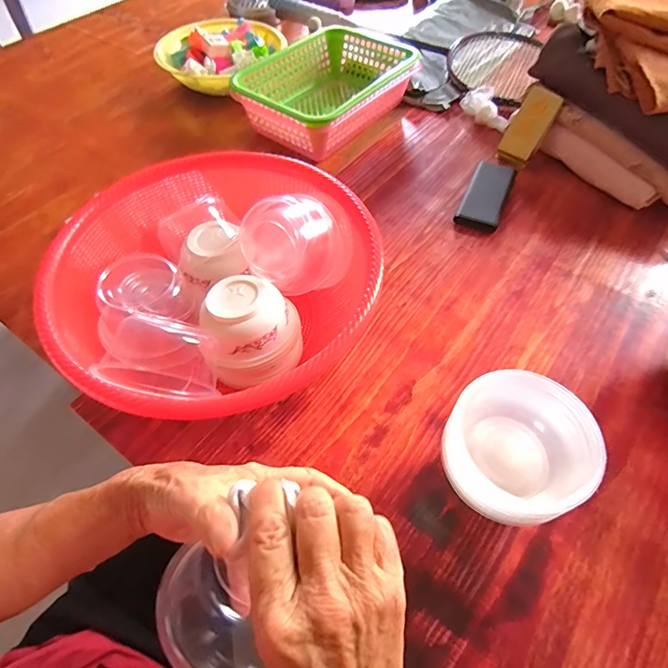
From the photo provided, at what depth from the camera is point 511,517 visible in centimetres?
33.6

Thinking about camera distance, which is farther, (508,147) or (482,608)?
(508,147)

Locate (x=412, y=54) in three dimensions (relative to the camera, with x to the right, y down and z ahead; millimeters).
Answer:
(136, -483, 723)

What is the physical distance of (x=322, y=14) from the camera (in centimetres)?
91.2

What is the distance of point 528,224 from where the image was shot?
0.626 metres

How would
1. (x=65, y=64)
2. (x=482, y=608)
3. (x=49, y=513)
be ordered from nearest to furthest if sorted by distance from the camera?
1. (x=49, y=513)
2. (x=482, y=608)
3. (x=65, y=64)

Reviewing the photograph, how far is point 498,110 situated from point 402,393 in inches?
23.08

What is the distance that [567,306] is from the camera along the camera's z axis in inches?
21.36

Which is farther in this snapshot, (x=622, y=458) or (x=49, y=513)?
(x=622, y=458)

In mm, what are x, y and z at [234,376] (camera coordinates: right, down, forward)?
(-104, 44, 438)

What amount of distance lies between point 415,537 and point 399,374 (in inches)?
6.83

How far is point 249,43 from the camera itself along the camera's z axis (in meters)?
0.845

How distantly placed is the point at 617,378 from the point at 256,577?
468 millimetres

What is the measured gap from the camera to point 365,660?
0.196 metres

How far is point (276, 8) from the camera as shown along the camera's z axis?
0.959 m

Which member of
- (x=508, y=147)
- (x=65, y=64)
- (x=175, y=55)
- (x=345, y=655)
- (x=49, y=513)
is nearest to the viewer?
(x=345, y=655)

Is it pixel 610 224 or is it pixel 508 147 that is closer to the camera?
pixel 610 224

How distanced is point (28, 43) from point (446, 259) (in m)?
1.144

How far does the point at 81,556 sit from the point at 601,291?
62.5cm

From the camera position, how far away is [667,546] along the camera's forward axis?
0.390m

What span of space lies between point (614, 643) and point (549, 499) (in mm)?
147

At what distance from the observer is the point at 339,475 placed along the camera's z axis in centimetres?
43.3

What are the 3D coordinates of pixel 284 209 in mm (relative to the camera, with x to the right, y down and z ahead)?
(-58, -147, 494)
